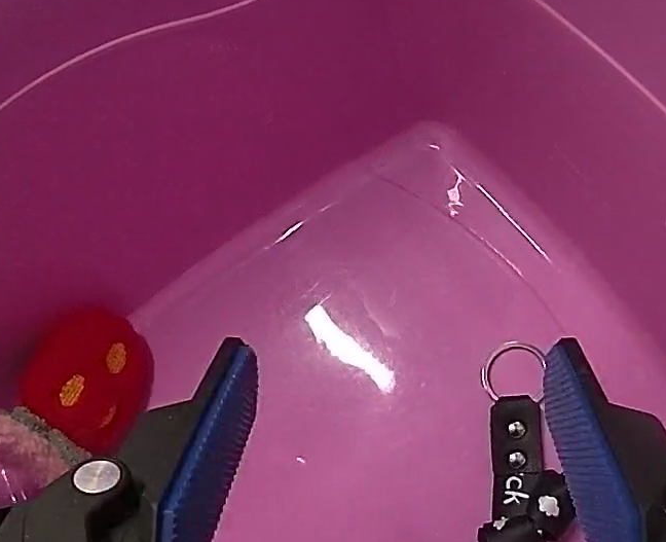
Taking depth into account, the point at (332, 408) and the point at (220, 327) are 6.4 cm apart.
Measured from the camera, the point at (487, 138) is 26.6 cm away.
For the point at (220, 327) versus the point at (596, 236), the deeper object is the point at (220, 327).
The Euclidean distance from the point at (290, 292) to the point at (93, 84) measures 13.7 cm.
A straight line from the point at (360, 527) to the point at (596, 236) would be 15.5 cm long.
